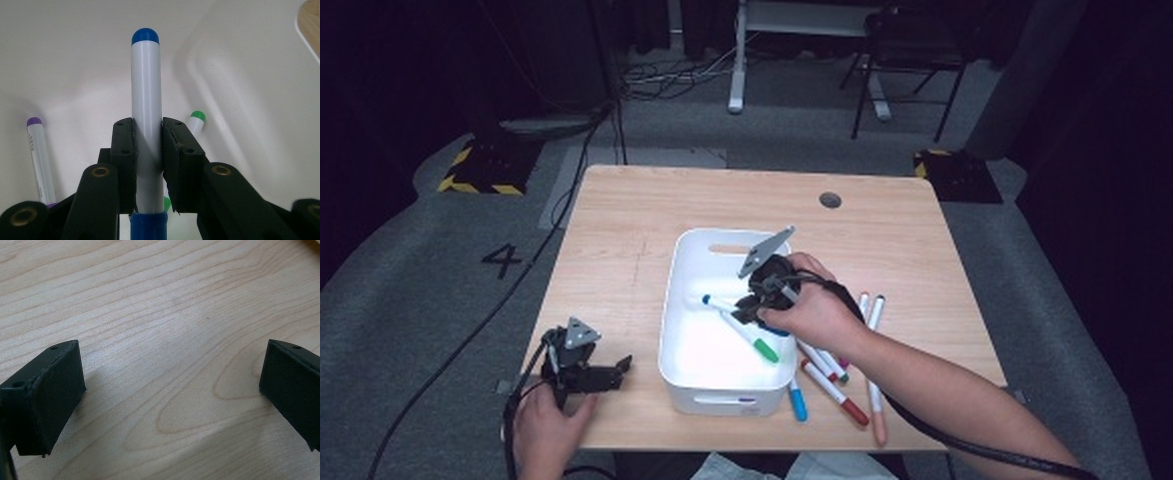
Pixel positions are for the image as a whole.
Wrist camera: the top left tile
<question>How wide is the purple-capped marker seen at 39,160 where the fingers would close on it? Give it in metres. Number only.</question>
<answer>0.015</answer>
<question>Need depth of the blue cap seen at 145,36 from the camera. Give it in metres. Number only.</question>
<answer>0.096</answer>
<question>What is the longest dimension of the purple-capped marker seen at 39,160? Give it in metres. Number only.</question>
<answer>0.086</answer>
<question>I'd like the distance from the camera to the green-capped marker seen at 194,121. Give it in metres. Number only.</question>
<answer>0.217</answer>
